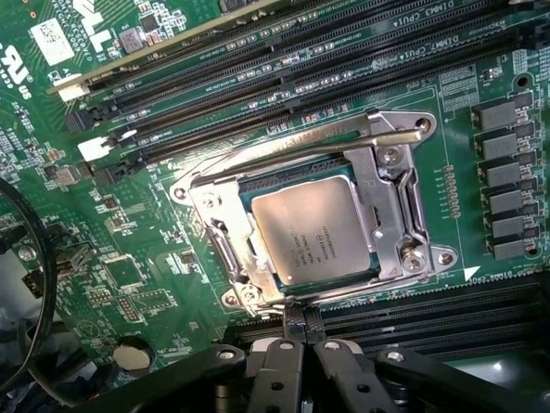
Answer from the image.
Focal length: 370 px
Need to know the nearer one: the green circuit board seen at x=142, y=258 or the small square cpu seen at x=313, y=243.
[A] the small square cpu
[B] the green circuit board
A
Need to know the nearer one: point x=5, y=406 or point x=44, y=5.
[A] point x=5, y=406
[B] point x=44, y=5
B
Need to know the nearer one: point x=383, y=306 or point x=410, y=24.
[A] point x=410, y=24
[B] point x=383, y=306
A
